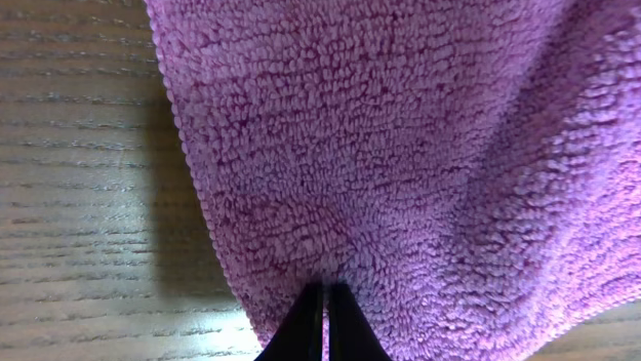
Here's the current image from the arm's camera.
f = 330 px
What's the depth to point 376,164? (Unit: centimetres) about 8.5cm
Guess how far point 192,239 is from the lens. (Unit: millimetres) about 84mm
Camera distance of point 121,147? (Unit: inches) about 2.9in
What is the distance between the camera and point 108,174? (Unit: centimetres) about 7.6cm
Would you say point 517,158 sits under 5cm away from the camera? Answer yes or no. no
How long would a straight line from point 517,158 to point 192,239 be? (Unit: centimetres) about 8.6cm
